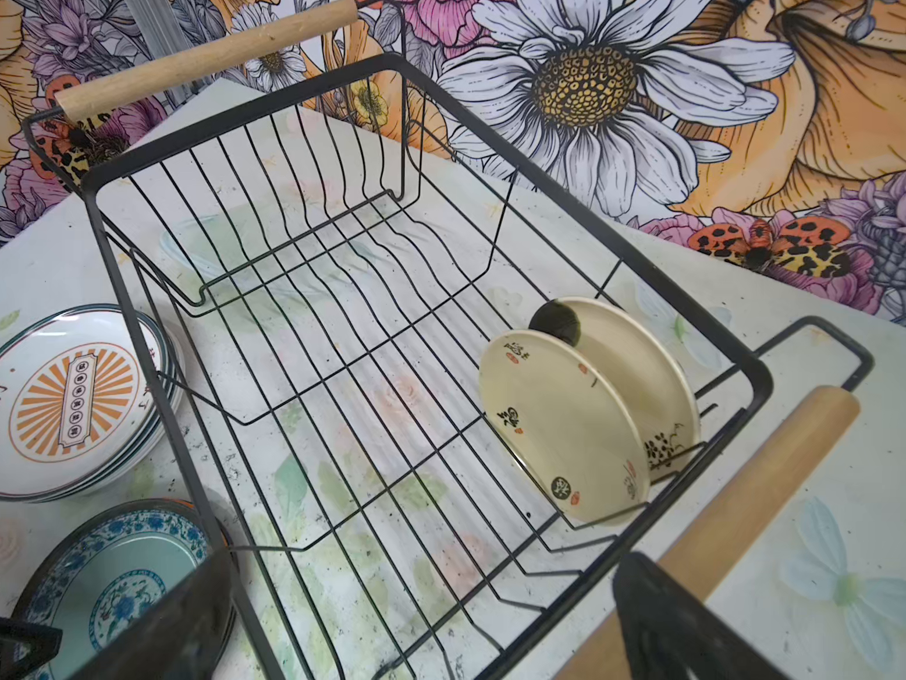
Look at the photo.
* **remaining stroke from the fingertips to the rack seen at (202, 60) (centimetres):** 32
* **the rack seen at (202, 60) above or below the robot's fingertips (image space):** above
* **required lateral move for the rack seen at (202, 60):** left
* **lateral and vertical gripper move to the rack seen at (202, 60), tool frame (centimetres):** left by 17 / up by 14
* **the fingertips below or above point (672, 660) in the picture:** above
